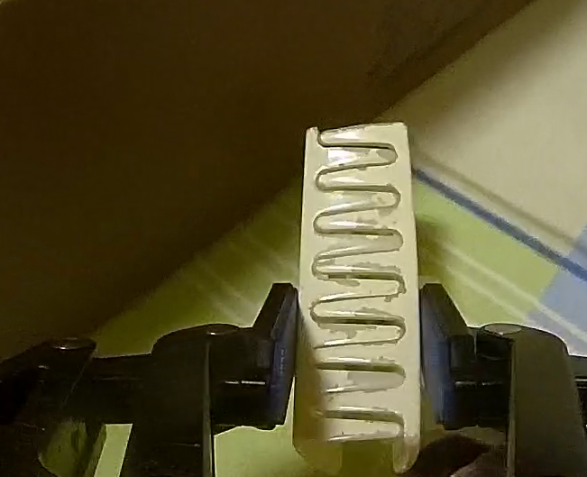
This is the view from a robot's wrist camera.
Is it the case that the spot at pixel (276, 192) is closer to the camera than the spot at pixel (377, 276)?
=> No
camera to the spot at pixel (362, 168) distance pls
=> 148 mm
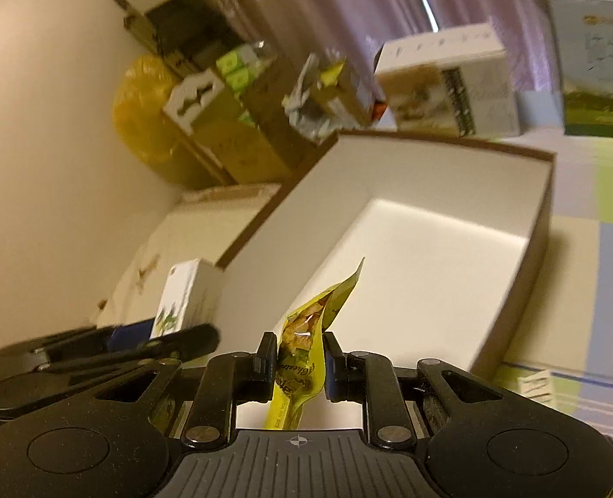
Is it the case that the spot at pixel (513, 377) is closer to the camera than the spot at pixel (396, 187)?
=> Yes
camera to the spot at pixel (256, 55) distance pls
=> 1142 mm
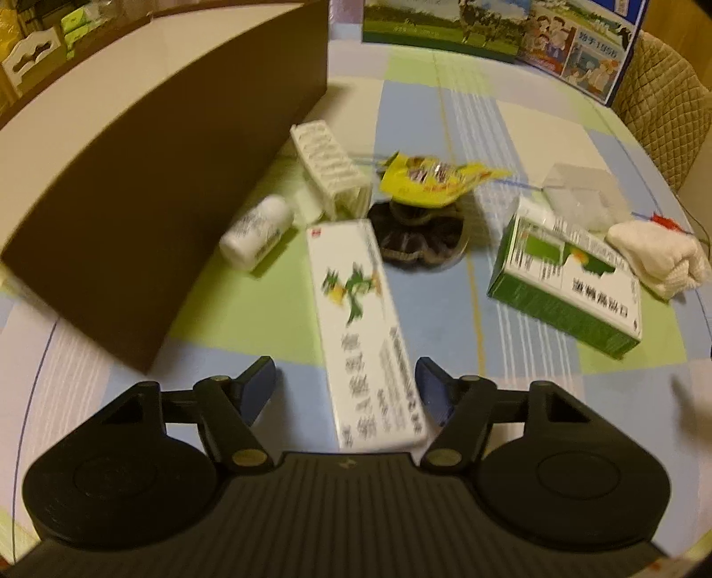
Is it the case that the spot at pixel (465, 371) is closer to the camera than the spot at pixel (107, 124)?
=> No
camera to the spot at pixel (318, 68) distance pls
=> 282 mm
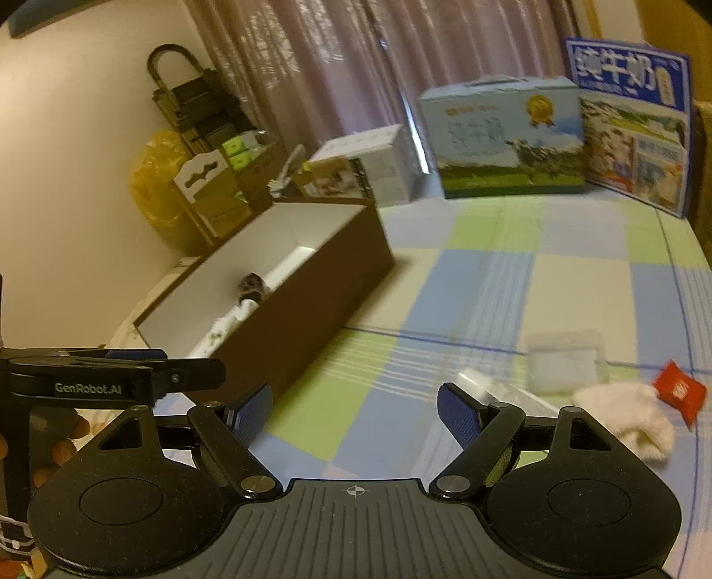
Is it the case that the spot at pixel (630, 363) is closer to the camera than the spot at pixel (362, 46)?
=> Yes
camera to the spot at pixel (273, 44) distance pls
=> 1300 mm
